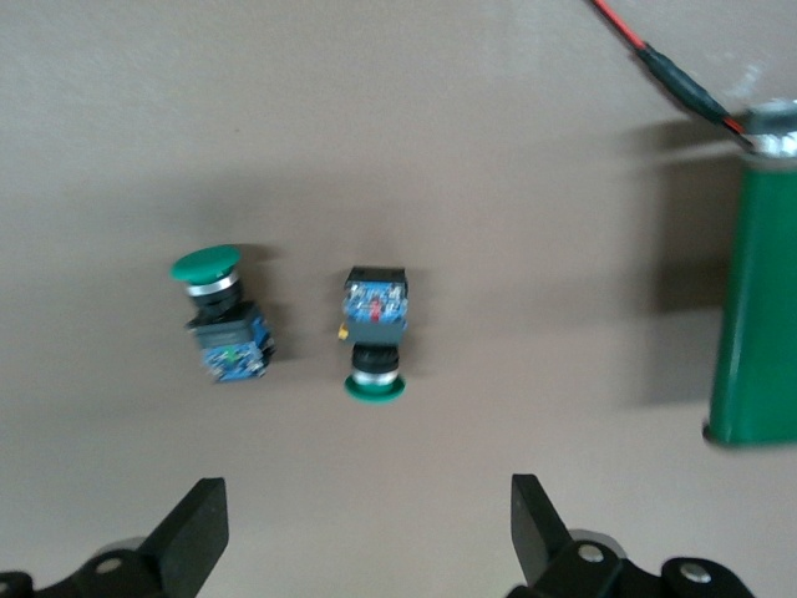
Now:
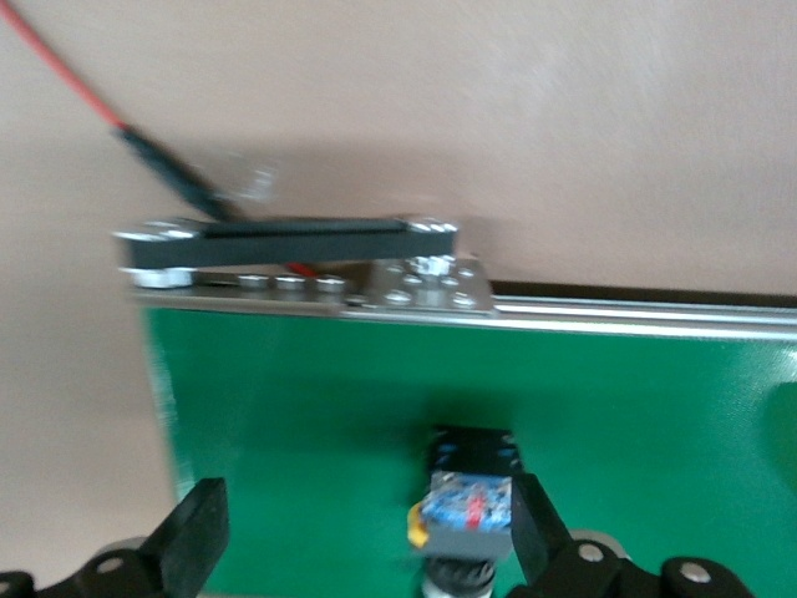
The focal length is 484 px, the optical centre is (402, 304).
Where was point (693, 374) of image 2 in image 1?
out of view
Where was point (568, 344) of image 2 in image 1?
out of view
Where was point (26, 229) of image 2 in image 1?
[528, 158]
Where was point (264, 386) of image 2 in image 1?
out of view
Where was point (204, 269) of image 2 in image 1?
out of view
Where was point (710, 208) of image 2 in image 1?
out of view
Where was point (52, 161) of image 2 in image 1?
[566, 89]
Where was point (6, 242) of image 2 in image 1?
[508, 172]
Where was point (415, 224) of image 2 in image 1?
out of view
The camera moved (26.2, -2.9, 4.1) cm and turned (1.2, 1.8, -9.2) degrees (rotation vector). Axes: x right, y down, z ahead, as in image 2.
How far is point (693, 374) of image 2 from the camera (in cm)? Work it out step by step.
In image 1: out of view, so can't triangulate
Depth by eye ≈ 17.6 cm
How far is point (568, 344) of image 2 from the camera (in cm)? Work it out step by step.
In image 1: out of view, so can't triangulate
Depth by eye ≈ 17.3 cm
